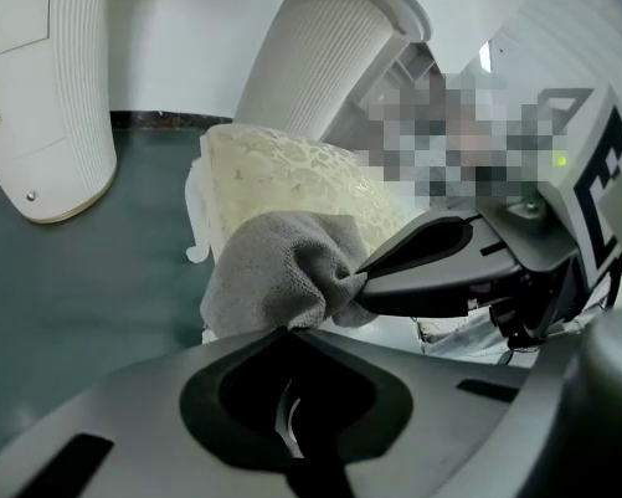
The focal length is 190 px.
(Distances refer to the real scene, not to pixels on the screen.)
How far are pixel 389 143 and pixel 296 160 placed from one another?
984 mm

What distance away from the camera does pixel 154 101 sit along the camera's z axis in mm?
473

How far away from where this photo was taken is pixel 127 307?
1.082 ft

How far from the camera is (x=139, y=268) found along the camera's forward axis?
1.253 feet

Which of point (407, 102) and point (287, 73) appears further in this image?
point (407, 102)

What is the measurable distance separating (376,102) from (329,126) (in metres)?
0.409

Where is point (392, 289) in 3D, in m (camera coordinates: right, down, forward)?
(0.049, 0.024, 0.108)

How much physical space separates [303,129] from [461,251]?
20.63 inches

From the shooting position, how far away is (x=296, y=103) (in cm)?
39.6

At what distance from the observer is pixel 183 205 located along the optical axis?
528mm

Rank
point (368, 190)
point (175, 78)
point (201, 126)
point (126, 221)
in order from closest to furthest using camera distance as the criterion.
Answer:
point (368, 190) < point (126, 221) < point (175, 78) < point (201, 126)

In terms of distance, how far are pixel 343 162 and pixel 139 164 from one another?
725mm

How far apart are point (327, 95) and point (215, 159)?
408mm

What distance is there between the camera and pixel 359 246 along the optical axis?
0.575 ft

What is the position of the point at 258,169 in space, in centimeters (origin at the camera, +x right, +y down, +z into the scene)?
(-5.2, -8.1, 17.4)

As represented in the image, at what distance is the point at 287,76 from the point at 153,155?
59.5 centimetres

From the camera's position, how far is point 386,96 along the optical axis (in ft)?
3.507

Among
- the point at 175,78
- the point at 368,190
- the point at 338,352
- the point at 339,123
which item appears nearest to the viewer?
the point at 338,352

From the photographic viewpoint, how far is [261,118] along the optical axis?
43.0 cm

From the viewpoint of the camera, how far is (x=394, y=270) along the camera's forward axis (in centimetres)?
11.8

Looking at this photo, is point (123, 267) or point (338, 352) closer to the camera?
point (338, 352)

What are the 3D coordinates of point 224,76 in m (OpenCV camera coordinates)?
(-0.348, -0.730, 0.553)

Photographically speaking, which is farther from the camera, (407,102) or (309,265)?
(407,102)
